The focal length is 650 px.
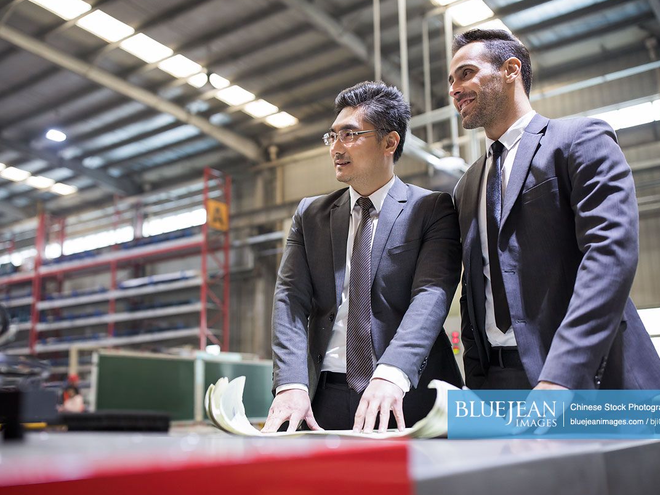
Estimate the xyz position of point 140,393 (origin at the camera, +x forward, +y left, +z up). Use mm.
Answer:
(8035, 2354, -1810)

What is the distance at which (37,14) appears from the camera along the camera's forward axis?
9.36 meters

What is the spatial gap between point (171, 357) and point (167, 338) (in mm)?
5291

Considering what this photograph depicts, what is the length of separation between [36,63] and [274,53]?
3982 millimetres

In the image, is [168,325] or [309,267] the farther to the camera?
[168,325]

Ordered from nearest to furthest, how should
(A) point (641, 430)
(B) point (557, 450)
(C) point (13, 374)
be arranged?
(B) point (557, 450) < (A) point (641, 430) < (C) point (13, 374)

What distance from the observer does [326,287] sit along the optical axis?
1.57 meters

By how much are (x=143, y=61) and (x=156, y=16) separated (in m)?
1.37

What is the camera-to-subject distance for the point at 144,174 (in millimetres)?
15759

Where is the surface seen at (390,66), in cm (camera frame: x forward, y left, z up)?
(1073, -100, 297)

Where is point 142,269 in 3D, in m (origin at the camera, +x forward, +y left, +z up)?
(16.20, 4.70, -0.56)

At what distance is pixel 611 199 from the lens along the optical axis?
1162 mm

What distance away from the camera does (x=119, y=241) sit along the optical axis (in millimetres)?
16907

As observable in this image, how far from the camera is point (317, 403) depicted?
150cm

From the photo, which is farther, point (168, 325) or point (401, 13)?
point (168, 325)

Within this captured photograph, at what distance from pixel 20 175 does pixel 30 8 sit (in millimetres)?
7175

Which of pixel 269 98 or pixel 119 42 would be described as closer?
pixel 119 42

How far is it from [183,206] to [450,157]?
10.0 meters

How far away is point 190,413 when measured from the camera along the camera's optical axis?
8.68m

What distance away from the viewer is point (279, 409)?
4.44 feet

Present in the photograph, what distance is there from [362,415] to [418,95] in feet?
35.4

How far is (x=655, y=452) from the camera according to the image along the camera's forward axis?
0.78 meters

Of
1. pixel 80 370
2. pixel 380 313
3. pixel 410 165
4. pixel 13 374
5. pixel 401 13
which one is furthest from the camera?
pixel 80 370
